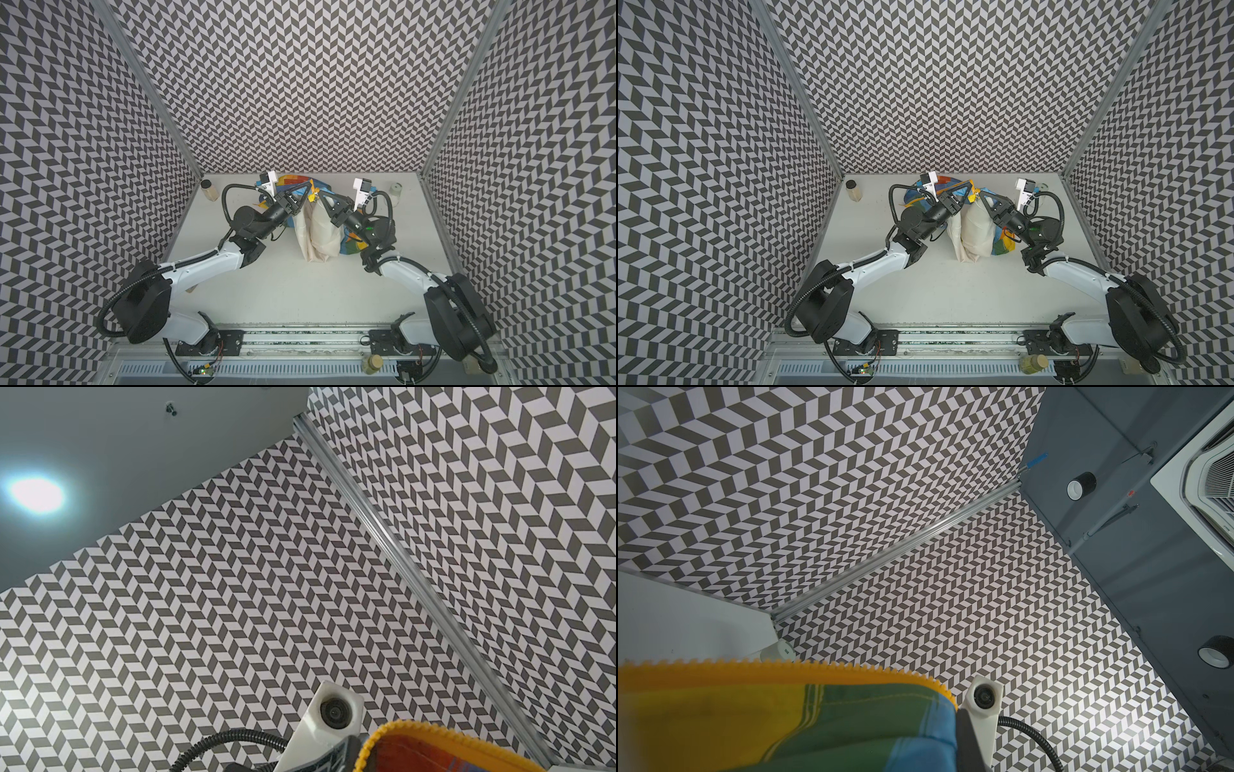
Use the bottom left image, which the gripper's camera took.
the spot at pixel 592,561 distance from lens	19 inches
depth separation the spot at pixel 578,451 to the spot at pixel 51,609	10 inches
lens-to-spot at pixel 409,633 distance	32 inches
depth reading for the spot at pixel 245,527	33 inches
